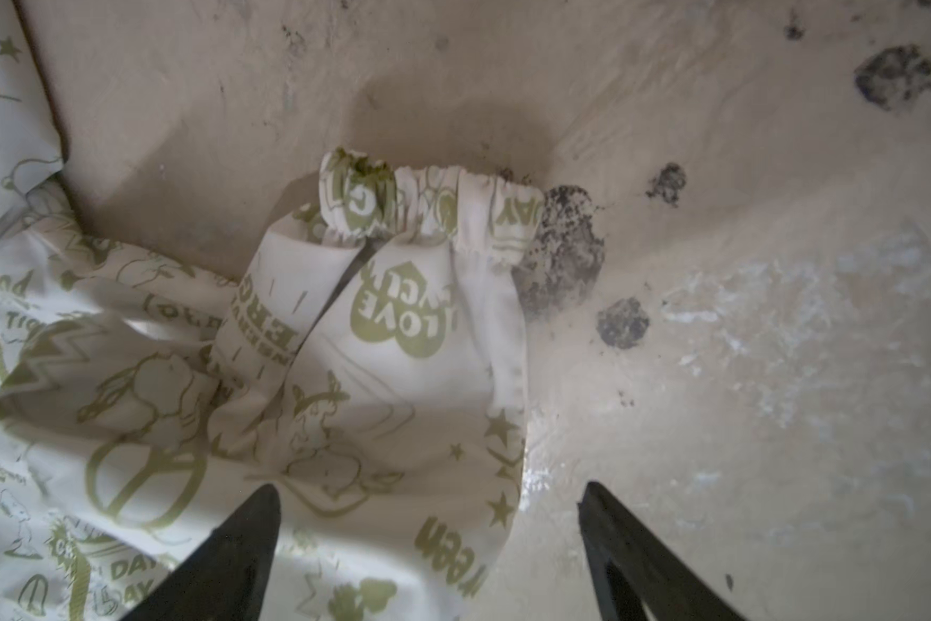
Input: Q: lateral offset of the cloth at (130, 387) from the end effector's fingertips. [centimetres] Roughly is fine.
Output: Left 11 cm.
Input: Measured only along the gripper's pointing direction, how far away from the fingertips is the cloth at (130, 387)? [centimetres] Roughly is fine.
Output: 4 cm.
